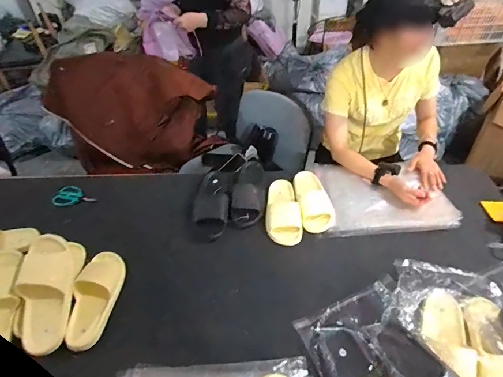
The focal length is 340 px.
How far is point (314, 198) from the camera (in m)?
1.018
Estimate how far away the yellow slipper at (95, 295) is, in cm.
84.1
